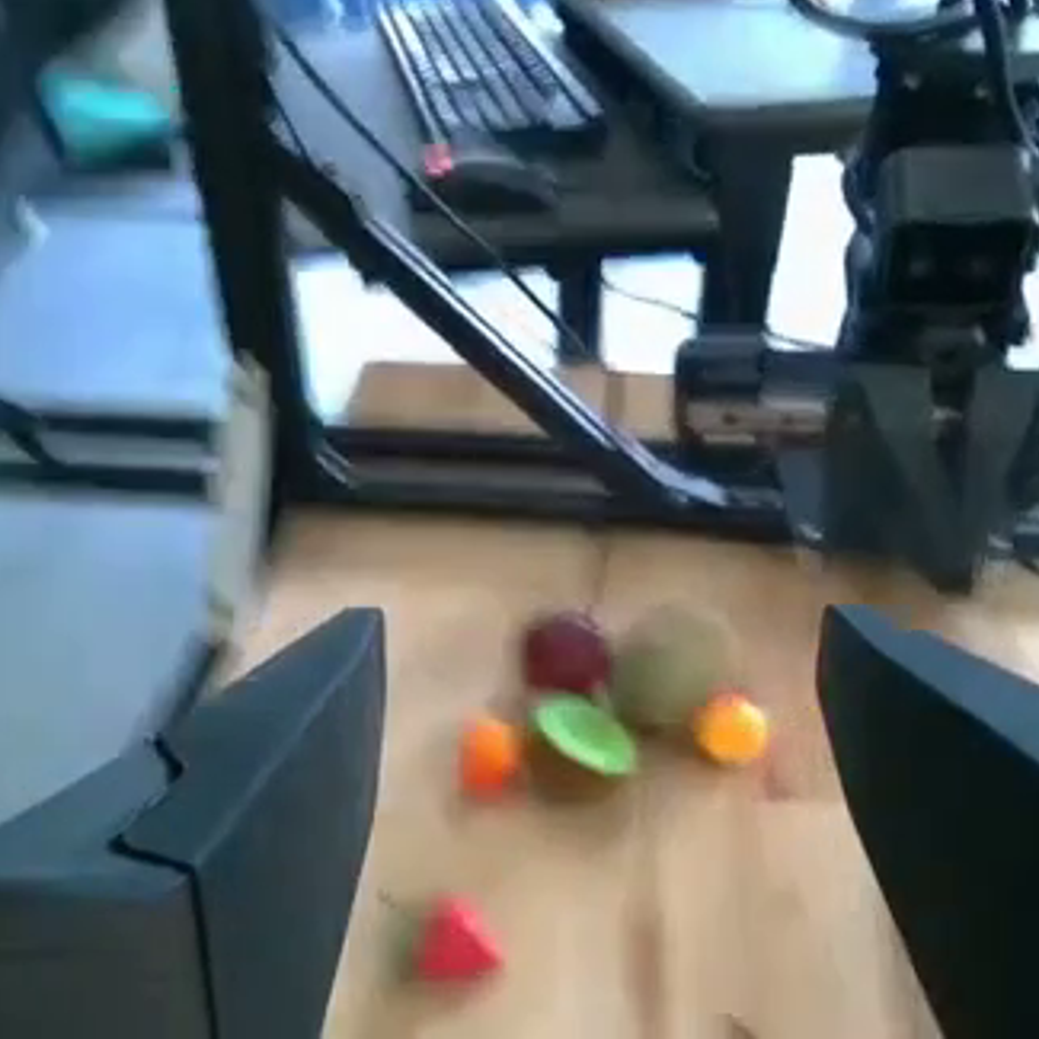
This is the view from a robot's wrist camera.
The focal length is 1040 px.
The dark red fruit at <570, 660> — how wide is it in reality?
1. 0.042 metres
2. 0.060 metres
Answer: 1
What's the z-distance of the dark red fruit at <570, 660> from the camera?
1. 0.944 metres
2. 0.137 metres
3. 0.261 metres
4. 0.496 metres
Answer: 4
